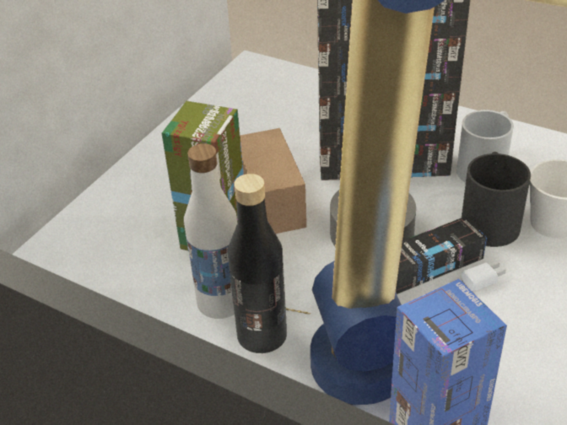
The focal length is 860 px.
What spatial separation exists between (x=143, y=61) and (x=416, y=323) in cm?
74.3

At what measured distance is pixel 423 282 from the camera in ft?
3.50

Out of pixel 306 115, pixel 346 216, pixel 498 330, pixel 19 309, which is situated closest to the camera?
pixel 19 309

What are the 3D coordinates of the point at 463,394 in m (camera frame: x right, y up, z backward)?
(0.164, -0.165, -0.785)

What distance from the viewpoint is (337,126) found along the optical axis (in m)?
1.17

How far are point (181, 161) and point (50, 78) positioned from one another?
26.3cm

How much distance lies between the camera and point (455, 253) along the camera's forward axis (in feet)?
3.49

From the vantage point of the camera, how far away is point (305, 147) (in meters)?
1.29

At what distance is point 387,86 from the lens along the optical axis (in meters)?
0.70

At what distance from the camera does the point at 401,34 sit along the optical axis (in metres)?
0.67

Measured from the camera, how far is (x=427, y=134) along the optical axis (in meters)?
1.18

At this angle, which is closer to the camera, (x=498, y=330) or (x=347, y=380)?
(x=498, y=330)

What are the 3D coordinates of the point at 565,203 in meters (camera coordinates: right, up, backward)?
(0.348, 0.011, -1.071)

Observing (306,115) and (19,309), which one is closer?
(19,309)

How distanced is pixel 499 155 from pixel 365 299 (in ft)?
1.17

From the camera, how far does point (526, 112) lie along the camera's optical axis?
9.209 ft

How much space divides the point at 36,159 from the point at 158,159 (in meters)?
0.19

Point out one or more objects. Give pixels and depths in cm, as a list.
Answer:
- mug (482,145): 116.2 cm
- box (278,178): 111.8 cm
- bottle (256,271): 90.8 cm
